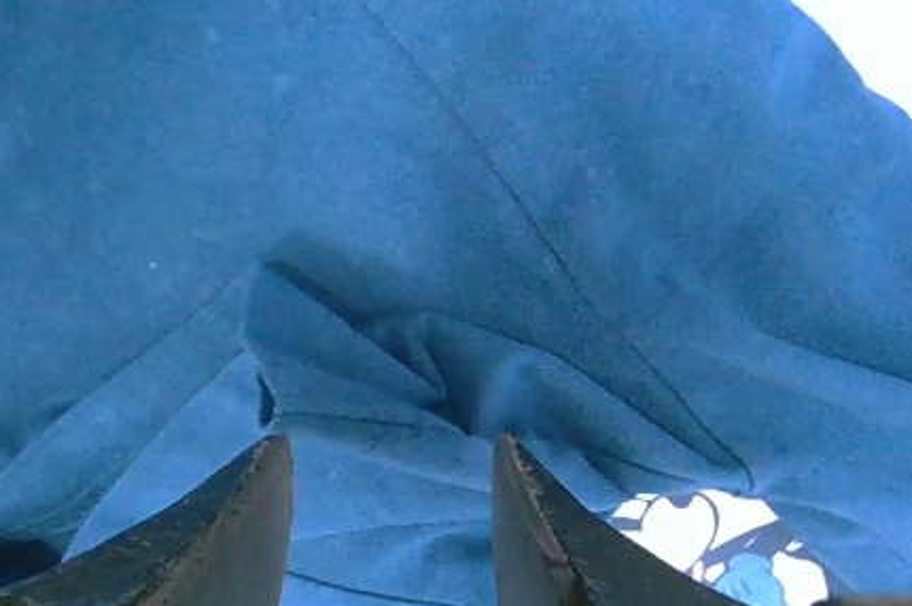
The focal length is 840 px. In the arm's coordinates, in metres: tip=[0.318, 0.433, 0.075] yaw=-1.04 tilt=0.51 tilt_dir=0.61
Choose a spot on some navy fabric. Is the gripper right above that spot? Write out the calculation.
Navy fabric: at (393, 159)
Spot straight below the gripper: (402, 380)
Gap right in the image ≈ -0.002 m
Gap up in the image ≈ 0.045 m
Image right, in the arm's axes = (cos(yaw), sin(yaw)) = (cos(-1.04), sin(-1.04)) = (0.506, -0.862)
Image up, in the arm's axes = (-sin(yaw), cos(yaw)) = (0.862, 0.506)
Move = gap right × image right + gap up × image up = -0.002 × (0.506, -0.862) + 0.045 × (0.862, 0.506) = (0.038, 0.024) m
New position = tip + move = (0.318, 0.433) + (0.038, 0.024) = (0.356, 0.457) m
Distance to move = √(0.038² + 0.024²) = 0.045 m
Lined up (within 0.02 m)? 0.045 ≥ 0.02, so no
